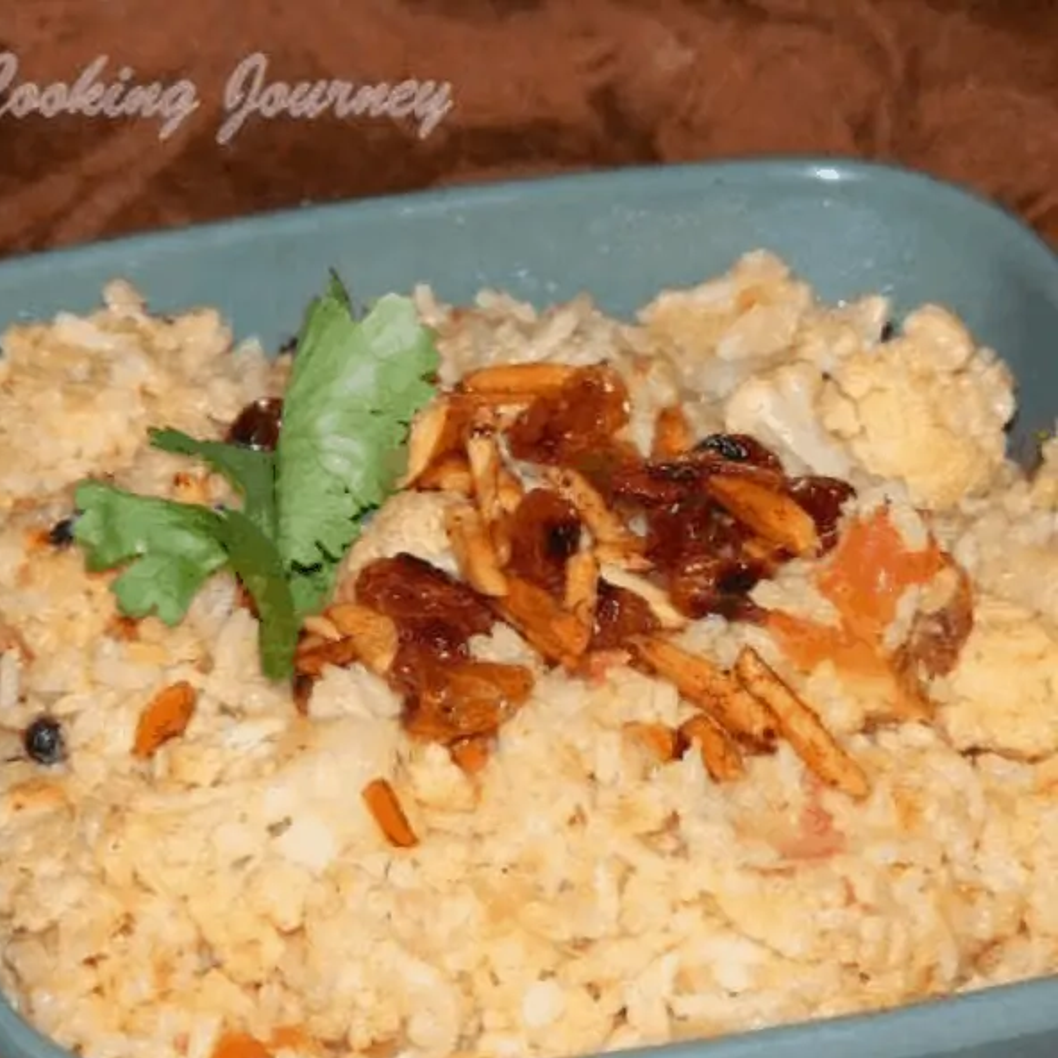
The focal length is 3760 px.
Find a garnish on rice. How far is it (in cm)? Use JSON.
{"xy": [277, 479], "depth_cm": 41.3}
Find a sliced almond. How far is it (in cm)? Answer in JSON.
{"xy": [801, 726], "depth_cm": 38.9}
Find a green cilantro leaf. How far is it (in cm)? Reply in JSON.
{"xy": [344, 428], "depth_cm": 41.5}
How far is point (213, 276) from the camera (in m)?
0.448
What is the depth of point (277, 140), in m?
0.493
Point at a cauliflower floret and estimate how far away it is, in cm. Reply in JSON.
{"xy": [924, 410], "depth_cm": 43.1}
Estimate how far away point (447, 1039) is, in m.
0.375
